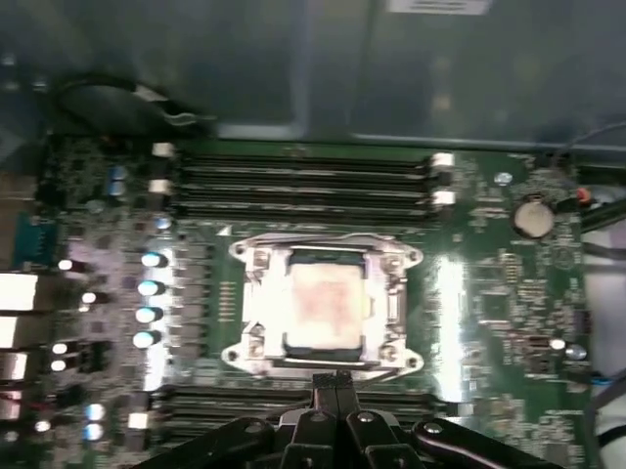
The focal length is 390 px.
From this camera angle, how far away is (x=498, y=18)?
0.399 ft

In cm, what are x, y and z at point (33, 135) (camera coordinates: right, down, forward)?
(-12.5, -4.7, 17.3)

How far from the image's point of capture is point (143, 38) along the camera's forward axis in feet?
0.466

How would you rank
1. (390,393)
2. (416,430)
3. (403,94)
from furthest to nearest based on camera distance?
(390,393)
(403,94)
(416,430)

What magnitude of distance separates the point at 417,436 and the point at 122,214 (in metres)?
0.184

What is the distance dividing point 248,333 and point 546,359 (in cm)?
15.7

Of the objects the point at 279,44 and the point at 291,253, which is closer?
the point at 279,44

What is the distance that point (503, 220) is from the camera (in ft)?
0.707

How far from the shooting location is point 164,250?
0.210m

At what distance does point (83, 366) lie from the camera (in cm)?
19.1

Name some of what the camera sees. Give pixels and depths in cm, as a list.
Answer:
- green motherboard (509,294): 20.9 cm
- cpu cover (391,298): 20.2 cm

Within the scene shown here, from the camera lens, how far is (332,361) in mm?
199

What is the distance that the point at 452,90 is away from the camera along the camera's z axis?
0.542 ft

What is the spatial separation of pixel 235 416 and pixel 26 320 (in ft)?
0.363

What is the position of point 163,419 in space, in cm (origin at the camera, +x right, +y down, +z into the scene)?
(-7.3, 8.9, 19.0)

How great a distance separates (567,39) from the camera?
5.12 inches

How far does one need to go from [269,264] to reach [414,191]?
89 mm

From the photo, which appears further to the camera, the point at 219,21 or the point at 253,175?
the point at 253,175
